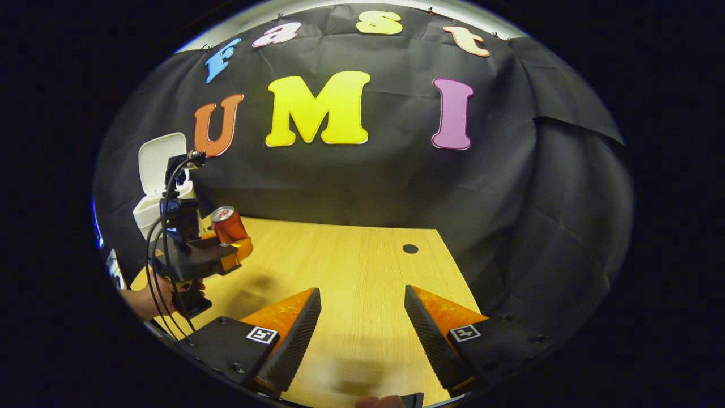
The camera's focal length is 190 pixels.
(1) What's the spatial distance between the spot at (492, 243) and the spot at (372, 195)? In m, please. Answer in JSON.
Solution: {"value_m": 0.625}
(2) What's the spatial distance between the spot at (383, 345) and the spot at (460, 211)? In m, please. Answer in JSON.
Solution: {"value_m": 0.590}
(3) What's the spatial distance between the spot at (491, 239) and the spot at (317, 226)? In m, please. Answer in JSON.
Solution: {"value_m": 0.773}
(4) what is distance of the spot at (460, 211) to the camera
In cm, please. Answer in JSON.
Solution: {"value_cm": 63.8}
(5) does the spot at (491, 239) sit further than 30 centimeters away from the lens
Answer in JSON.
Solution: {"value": true}
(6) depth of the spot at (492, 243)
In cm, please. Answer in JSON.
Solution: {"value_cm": 68.5}
